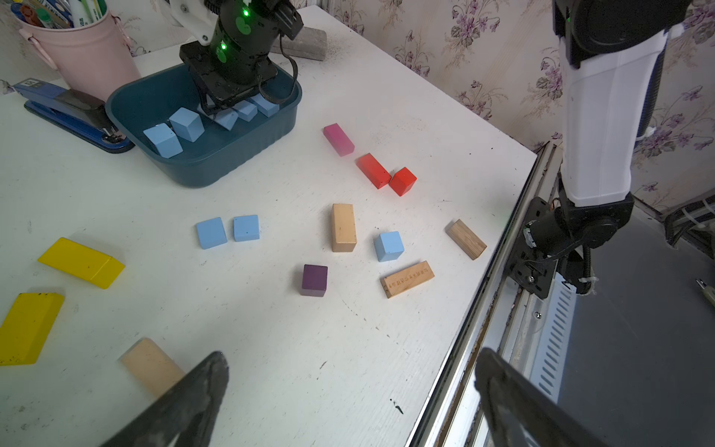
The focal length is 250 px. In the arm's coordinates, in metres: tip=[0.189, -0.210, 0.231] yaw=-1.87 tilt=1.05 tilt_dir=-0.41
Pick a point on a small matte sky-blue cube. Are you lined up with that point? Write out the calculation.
Small matte sky-blue cube: pixel (388, 243)
Where the gripper would land, going straight down: (315, 382)
Error right in the picture ~ 0.086 m
Error up in the picture ~ 0.155 m
Picture right, in the arm's axes = (cos(yaw), sin(yaw)) = (cos(-1.87), sin(-1.87)) = (-0.295, -0.956)
Picture up, in the arm's axes = (-sin(yaw), cos(yaw)) = (0.956, -0.295)
Move = error right * picture right + error up * picture up = 0.086 * (-0.295, -0.956) + 0.155 * (0.956, -0.295) = (0.123, -0.128) m
Target = tip + move = (0.189, -0.210) + (0.123, -0.128) = (0.312, -0.338) m
Length of the move = sqrt(0.123**2 + (-0.128)**2) = 0.178 m
Lined up (within 0.02 m)? 0.178 >= 0.02, so no
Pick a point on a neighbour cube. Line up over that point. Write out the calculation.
Neighbour cube: pixel (314, 287)
Where the gripper would land, going straight down: (315, 382)
Error right in the picture ~ -0.011 m
Error up in the picture ~ 0.091 m
Picture right, in the arm's axes = (cos(yaw), sin(yaw)) = (cos(-1.87), sin(-1.87)) = (-0.295, -0.956)
Picture up, in the arm's axes = (-sin(yaw), cos(yaw)) = (0.956, -0.295)
Move = error right * picture right + error up * picture up = -0.011 * (-0.295, -0.956) + 0.091 * (0.956, -0.295) = (0.090, -0.016) m
Target = tip + move = (0.189, -0.210) + (0.090, -0.016) = (0.279, -0.226) m
Length of the move = sqrt(0.090**2 + (-0.016)**2) = 0.091 m
Lined up before the move (within 0.02 m)? 0.091 >= 0.02, so no
